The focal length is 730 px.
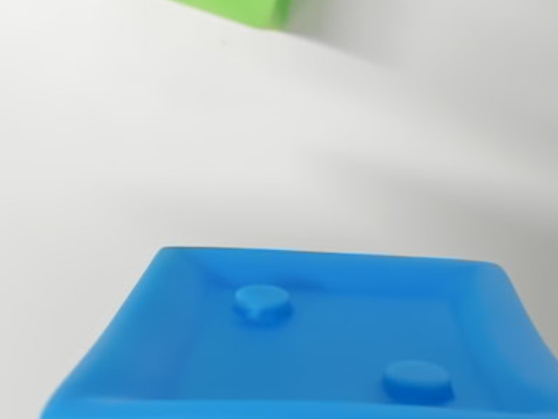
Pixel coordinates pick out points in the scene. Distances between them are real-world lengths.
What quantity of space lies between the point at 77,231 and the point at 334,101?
0.309 feet

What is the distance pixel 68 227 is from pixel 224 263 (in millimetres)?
152

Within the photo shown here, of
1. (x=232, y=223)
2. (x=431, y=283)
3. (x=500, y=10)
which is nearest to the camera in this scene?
(x=431, y=283)

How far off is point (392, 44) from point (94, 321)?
0.134m

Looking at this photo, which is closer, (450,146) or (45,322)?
(450,146)

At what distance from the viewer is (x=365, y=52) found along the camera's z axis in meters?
0.227

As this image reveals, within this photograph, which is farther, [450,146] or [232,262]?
[450,146]

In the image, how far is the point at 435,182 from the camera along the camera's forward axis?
0.234m

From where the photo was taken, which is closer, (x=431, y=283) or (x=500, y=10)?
(x=431, y=283)

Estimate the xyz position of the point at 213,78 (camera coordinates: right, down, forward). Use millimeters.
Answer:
(-20, -40, 233)

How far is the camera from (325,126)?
23.3cm

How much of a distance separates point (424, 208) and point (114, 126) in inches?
4.00

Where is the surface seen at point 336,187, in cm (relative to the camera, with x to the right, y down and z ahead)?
(1.8, -0.7, 23.7)

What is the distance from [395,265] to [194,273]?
29 millimetres

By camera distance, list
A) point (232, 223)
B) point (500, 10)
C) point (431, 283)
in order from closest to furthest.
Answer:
1. point (431, 283)
2. point (500, 10)
3. point (232, 223)

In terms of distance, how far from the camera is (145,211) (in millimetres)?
244

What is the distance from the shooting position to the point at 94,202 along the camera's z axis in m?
0.245

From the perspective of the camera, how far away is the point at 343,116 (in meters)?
0.232

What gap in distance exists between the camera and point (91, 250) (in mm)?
248

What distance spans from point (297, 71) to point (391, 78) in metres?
0.029

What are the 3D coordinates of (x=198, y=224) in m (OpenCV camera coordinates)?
(-0.026, 0.005, 0.244)

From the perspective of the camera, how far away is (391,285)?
0.103 m

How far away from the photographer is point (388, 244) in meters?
0.240
